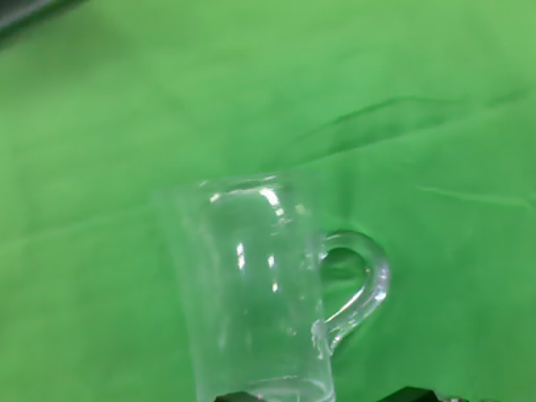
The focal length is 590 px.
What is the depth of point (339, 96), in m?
0.36
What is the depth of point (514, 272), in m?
0.35
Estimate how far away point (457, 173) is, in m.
0.36
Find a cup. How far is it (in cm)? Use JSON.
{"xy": [248, 244], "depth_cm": 36.2}
